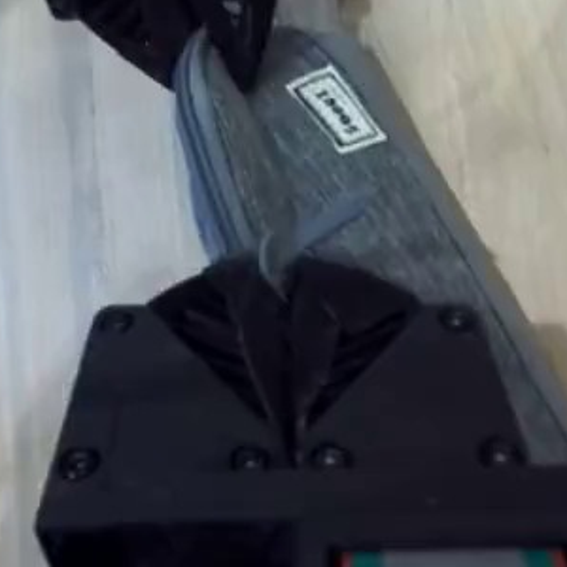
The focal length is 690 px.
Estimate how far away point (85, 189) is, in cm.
35.4
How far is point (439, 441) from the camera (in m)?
0.12
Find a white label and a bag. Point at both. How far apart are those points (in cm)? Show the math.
White label: pixel (335, 110), depth: about 23.4 cm
Bag: pixel (397, 218), depth: about 22.4 cm
Difference in the image plane: about 4.1 cm
Depth difference = 23.4 - 22.4 = 1.0 cm
Total distance = sqrt(difference in the image plane^2 + depth difference^2) = sqrt(4.1^2 + 1.0^2) = 4.2 cm
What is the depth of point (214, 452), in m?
0.12
